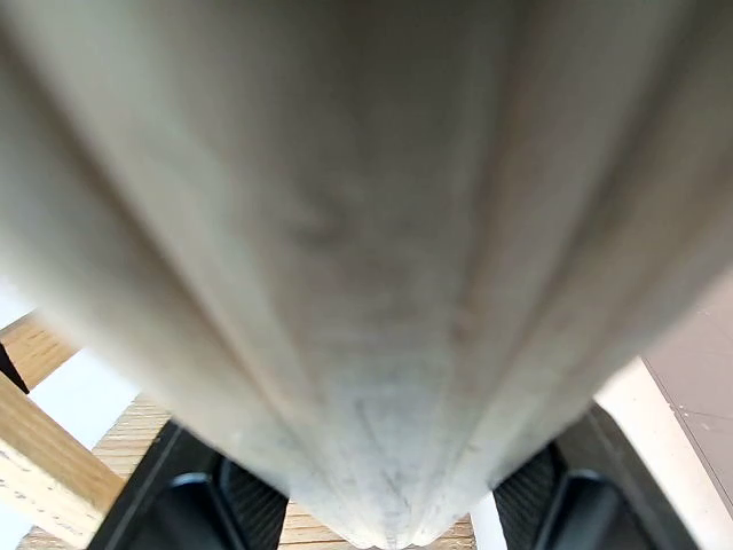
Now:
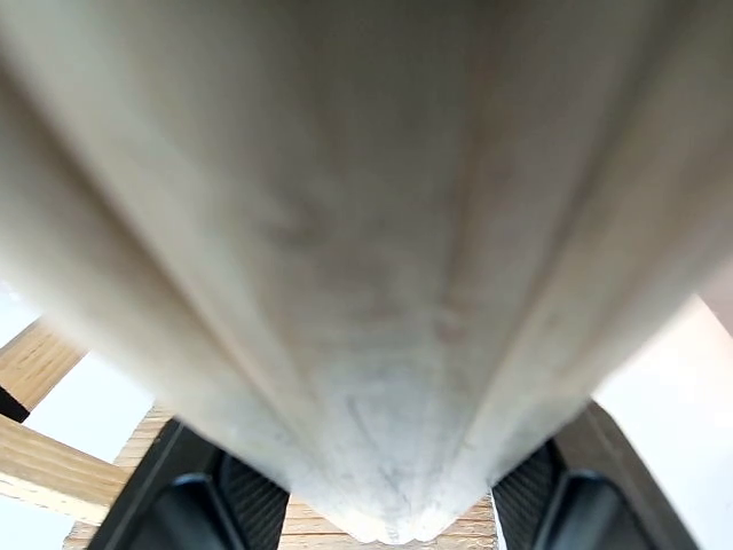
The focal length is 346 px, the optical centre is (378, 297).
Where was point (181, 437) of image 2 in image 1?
on the gripper
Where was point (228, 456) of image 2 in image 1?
on the gripper
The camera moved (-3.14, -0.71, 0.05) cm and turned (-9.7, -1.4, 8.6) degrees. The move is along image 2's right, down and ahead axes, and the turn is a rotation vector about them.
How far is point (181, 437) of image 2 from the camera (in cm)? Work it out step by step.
Match in image 1: it moves with the camera, so can't triangulate
Depth ≈ 5.7 cm
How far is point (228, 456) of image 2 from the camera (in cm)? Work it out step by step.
Match in image 1: it moves with the camera, so can't triangulate
Depth ≈ 5.7 cm
